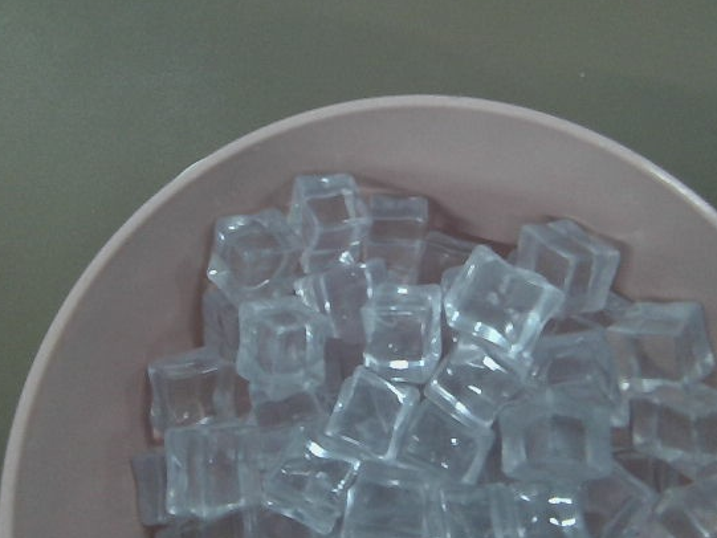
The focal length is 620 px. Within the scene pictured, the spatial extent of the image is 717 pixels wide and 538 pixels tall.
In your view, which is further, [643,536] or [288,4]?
[288,4]

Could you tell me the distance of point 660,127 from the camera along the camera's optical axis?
280mm

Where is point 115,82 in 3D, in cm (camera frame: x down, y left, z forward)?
(-8.8, 11.4, 28.7)

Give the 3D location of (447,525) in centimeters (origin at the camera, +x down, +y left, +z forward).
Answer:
(7.0, -2.4, 16.9)

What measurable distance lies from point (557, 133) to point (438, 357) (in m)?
0.070

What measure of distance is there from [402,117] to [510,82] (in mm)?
136

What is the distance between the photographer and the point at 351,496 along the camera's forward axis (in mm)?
172

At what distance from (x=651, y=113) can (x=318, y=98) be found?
151mm

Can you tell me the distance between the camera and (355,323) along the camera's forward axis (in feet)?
0.610

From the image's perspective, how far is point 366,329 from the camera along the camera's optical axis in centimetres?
18.5

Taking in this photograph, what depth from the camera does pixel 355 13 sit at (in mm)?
298

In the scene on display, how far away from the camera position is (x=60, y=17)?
298 mm

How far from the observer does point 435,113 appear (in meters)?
0.171

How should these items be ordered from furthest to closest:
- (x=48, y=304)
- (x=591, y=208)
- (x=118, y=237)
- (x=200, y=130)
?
1. (x=200, y=130)
2. (x=48, y=304)
3. (x=591, y=208)
4. (x=118, y=237)

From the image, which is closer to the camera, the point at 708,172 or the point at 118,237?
the point at 118,237

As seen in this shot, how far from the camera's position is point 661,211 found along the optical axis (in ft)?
0.550

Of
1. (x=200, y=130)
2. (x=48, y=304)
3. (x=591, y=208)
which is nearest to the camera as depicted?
(x=591, y=208)

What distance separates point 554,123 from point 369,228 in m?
0.061

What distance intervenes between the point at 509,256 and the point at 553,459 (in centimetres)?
6.6

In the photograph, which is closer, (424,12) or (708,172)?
(708,172)

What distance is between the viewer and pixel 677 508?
171mm

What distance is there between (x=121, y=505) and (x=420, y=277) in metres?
0.112

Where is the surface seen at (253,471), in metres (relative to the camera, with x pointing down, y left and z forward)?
(0.058, 0.030, 0.176)
